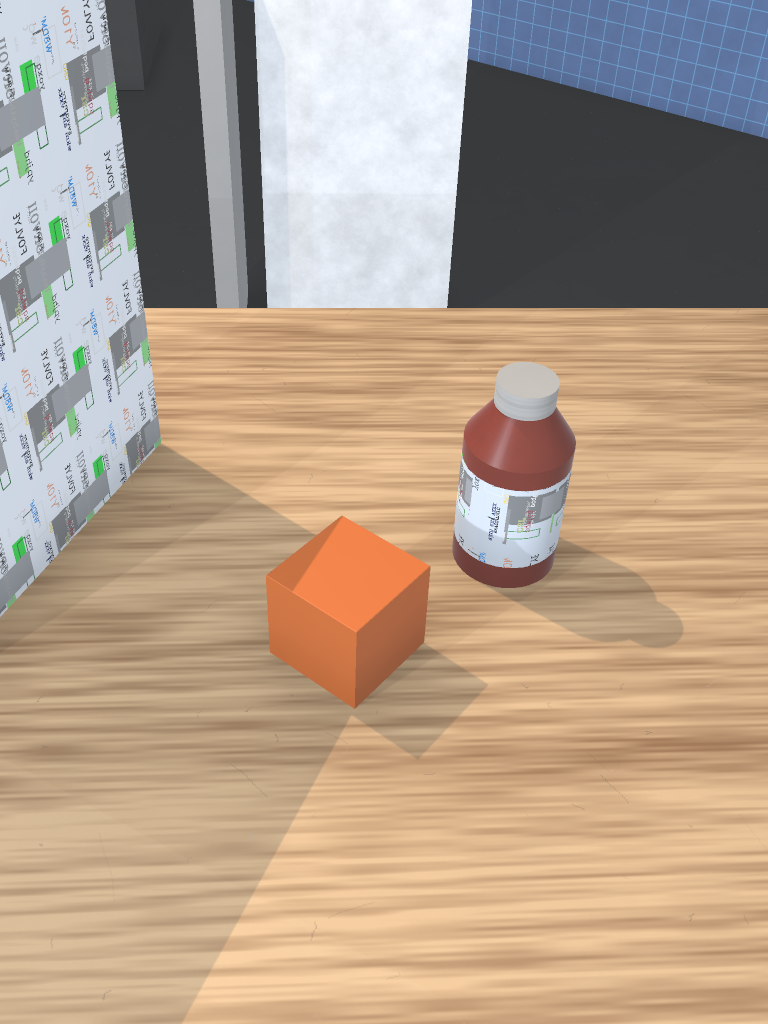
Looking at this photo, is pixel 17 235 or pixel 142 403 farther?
pixel 142 403

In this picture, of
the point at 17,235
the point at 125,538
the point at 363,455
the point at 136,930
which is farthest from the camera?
the point at 363,455

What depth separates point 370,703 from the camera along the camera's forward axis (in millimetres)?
526

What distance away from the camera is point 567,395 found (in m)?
0.715

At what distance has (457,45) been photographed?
1919 mm

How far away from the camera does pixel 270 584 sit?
51.3cm

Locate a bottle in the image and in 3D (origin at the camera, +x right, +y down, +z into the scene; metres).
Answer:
[513,480], at (0.062, -0.015, 0.536)

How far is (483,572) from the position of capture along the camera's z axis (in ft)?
1.910

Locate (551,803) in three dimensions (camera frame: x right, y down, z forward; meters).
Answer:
(0.073, 0.127, 0.489)

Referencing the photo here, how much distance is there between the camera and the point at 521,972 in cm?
43.2

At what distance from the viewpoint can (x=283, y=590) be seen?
508 mm

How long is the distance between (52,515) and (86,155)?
0.180 meters

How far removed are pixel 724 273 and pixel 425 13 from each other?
97.5 centimetres

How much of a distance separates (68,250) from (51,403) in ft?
0.245

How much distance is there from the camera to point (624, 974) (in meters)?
0.433

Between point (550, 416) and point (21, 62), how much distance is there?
277 mm

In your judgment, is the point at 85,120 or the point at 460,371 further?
the point at 460,371

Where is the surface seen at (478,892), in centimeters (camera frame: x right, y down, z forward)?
(3.9, 15.5, 45.6)
